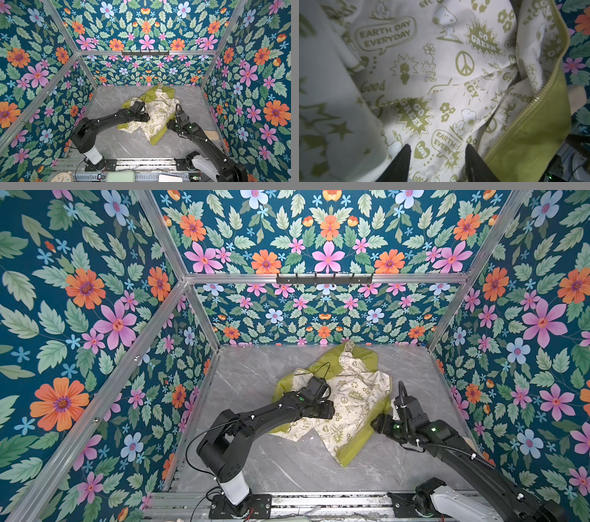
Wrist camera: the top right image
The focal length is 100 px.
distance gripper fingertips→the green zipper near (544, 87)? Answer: Approximately 18.9 centimetres.
